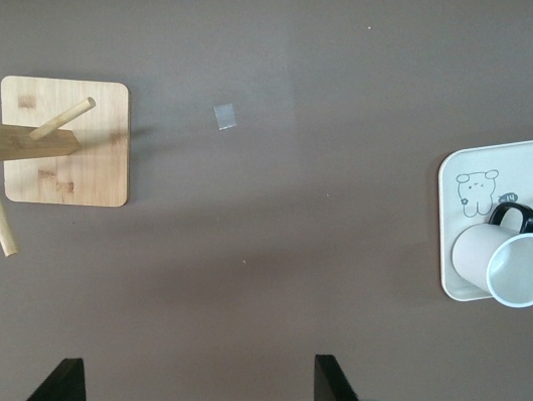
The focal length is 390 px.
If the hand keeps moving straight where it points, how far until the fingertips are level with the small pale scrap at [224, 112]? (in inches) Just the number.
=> 14.2
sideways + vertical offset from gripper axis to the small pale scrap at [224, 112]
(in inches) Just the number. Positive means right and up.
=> [0.3, 6.6]
